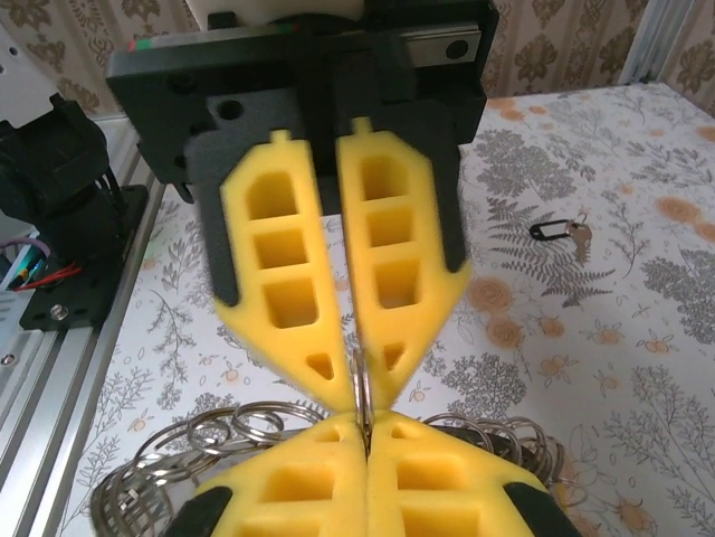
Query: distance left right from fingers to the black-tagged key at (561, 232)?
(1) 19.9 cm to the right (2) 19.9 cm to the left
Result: 1
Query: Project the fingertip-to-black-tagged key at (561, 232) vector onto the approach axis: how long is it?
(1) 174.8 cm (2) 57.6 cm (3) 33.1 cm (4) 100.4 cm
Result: 3
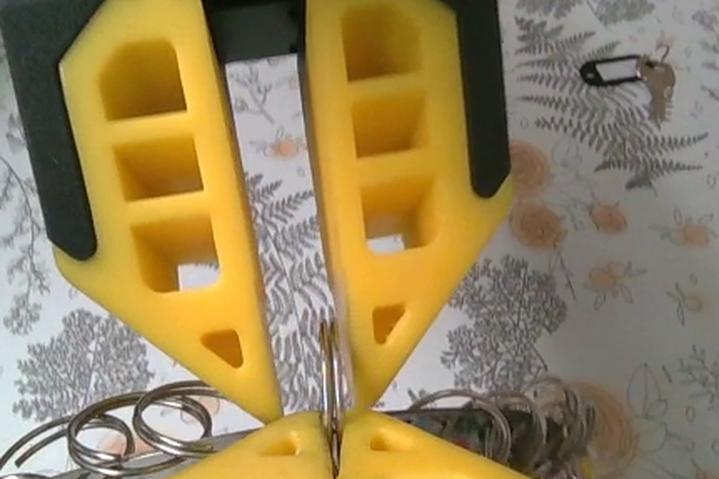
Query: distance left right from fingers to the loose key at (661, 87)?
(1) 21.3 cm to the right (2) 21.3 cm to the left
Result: 1
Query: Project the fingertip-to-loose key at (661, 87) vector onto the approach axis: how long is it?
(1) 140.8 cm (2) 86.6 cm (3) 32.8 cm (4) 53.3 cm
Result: 3
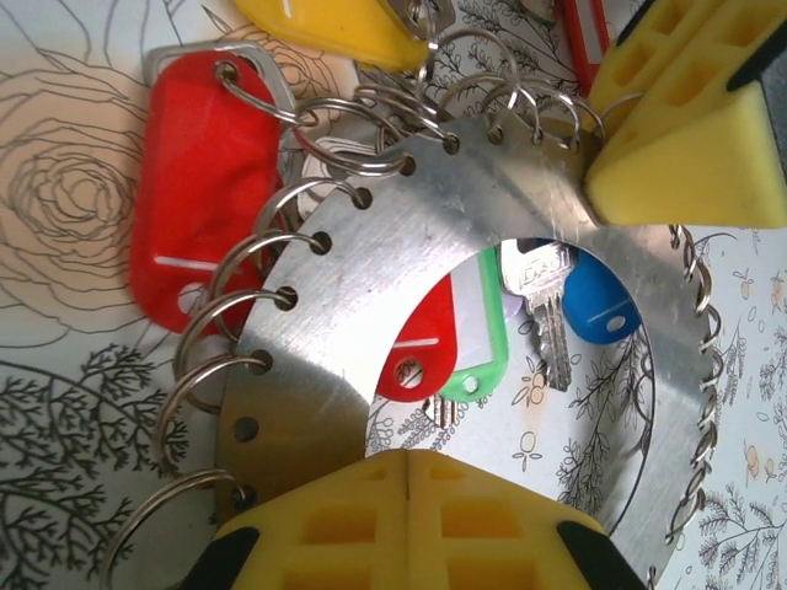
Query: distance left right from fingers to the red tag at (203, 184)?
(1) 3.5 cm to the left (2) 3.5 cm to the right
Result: 1
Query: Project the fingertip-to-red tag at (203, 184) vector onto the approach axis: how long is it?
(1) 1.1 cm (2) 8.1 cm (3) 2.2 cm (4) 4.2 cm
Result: 1
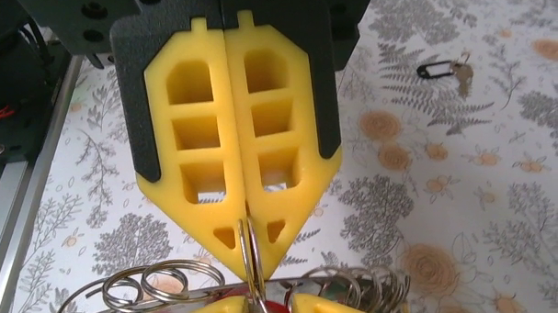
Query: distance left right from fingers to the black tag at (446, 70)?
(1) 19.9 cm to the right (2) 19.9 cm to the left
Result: 1
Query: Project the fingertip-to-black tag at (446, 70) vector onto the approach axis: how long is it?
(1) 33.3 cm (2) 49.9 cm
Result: 1
